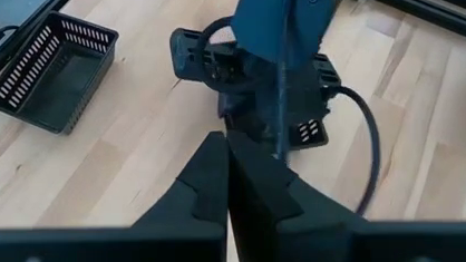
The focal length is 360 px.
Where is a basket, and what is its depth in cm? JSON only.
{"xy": [48, 83], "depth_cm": 50.8}
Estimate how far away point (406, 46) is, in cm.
53.6
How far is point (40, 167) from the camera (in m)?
0.452
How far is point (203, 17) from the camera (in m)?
0.563
